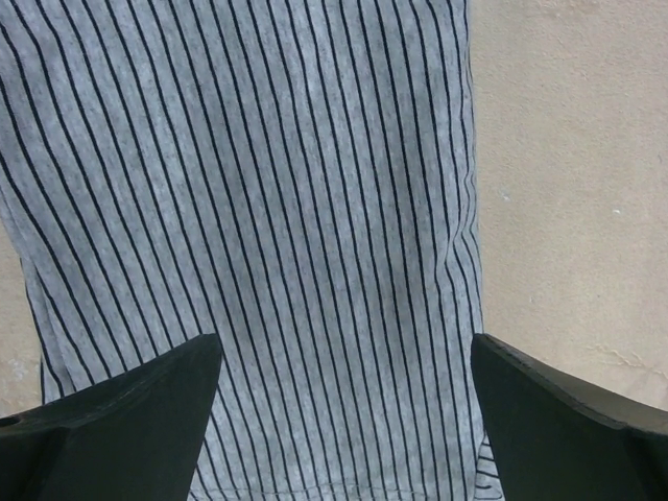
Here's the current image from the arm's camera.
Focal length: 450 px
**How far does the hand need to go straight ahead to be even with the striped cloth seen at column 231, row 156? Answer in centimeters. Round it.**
7 cm.

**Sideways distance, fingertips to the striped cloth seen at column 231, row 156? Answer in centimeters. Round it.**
4 cm left.

